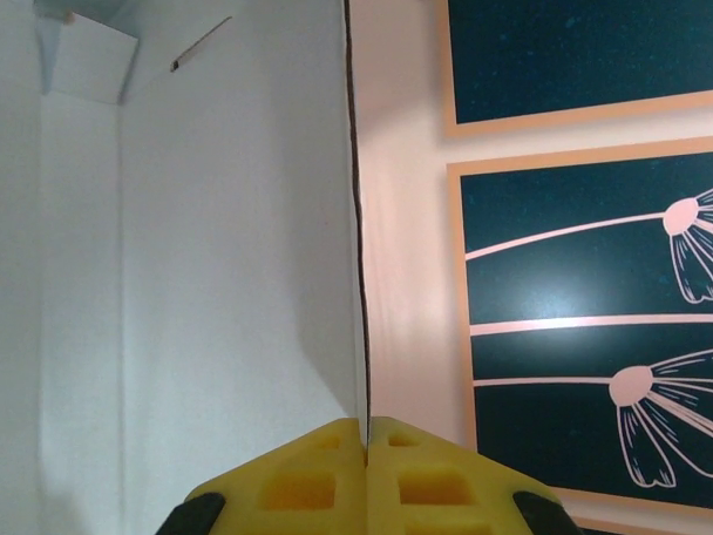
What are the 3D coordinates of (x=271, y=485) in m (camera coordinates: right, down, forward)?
(-0.013, 0.033, 0.069)

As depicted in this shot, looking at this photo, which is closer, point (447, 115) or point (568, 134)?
point (568, 134)

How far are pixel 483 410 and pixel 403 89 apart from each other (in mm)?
309

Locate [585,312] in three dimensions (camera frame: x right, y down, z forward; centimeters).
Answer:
(19.7, 3.9, 39.7)

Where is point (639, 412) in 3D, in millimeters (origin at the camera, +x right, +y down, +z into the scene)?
(249, 127, 403)

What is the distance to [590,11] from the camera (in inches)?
13.41

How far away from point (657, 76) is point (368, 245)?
10.36 inches

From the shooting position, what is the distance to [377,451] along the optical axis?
0.244ft

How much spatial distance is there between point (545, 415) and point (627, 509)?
0.384 ft

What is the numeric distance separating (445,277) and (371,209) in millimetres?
94

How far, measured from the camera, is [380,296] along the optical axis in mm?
458

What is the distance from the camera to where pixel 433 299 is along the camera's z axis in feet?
1.446

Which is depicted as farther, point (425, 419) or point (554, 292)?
point (425, 419)

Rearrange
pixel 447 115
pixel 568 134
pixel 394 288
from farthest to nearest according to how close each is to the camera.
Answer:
pixel 394 288, pixel 447 115, pixel 568 134

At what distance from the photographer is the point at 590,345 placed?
40.3 cm

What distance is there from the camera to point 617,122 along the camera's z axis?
353 millimetres

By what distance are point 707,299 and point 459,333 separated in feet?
0.654

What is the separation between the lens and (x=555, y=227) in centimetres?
38.7

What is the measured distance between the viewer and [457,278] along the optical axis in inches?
16.82

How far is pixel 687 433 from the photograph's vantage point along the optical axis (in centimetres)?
39.4

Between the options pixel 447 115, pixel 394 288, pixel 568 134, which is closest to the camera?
pixel 568 134

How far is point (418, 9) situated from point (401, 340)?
29.6 centimetres

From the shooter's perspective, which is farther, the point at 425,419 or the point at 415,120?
the point at 425,419
